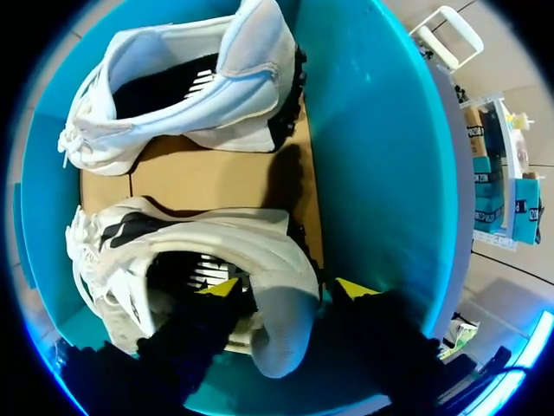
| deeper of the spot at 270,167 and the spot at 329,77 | the spot at 270,167 |
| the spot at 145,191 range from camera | 15.3 cm |
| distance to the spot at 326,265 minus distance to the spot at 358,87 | 10.8 cm |
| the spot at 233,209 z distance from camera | 15.8 cm |
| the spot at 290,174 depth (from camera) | 16.5 cm |
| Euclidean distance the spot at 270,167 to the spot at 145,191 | 14.1 cm |
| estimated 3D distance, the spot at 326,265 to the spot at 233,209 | 10.4 cm |
